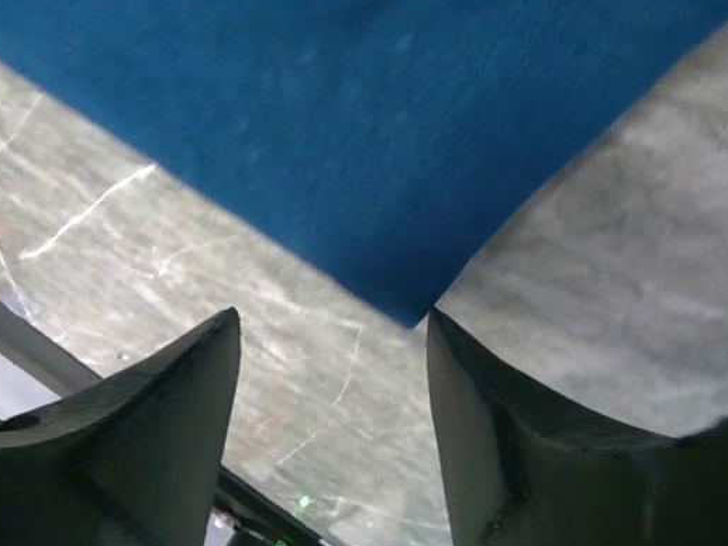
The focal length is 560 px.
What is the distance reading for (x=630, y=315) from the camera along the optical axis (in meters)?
0.137

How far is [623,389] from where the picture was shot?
157mm

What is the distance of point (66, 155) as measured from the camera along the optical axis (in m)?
0.205

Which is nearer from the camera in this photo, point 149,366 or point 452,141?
point 149,366

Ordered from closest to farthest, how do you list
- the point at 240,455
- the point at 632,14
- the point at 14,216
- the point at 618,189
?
1. the point at 632,14
2. the point at 618,189
3. the point at 14,216
4. the point at 240,455

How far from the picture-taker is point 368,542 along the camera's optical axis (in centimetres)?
37.1

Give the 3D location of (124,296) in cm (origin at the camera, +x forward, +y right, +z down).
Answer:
(27.2, -11.9, 1.1)

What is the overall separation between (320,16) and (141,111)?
0.246 ft

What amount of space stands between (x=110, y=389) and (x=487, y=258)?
0.095 meters

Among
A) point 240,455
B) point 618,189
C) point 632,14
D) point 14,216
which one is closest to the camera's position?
point 632,14

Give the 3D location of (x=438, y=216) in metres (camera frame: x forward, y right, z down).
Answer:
(0.140, 0.019, -0.014)

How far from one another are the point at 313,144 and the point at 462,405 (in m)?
0.076

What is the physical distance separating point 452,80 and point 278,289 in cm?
11.2

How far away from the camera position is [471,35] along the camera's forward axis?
106 mm

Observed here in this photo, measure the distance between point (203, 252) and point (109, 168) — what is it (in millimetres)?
46

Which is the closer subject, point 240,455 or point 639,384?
point 639,384

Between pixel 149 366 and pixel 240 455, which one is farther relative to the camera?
pixel 240 455

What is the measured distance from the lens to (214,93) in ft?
0.476

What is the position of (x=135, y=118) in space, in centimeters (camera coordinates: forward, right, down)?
(16.7, -7.0, -4.8)

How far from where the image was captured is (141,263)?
24.0 centimetres

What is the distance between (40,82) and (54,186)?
0.062 metres

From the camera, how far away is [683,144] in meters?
0.103

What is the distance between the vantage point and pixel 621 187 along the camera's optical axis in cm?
11.5
